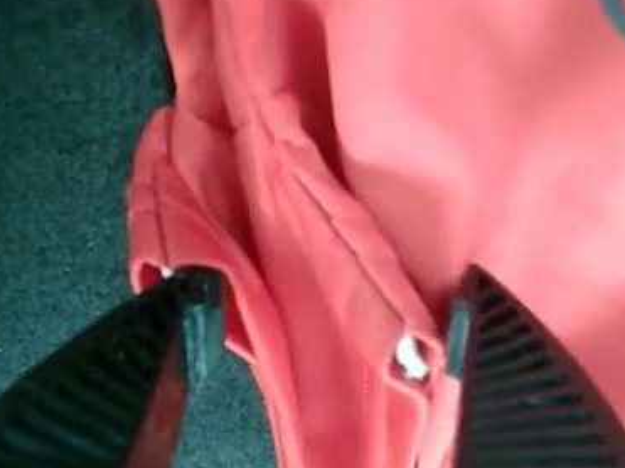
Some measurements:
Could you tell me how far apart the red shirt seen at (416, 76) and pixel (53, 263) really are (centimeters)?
Roughly 9.9cm.
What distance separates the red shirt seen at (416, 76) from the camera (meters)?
Roughly 0.135m.
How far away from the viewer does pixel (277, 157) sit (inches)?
Roughly 5.5in.
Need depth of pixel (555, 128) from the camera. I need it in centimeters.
Roughly 14.3cm.
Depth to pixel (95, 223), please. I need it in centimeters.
Roughly 17.2cm.
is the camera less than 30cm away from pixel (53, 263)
Yes.
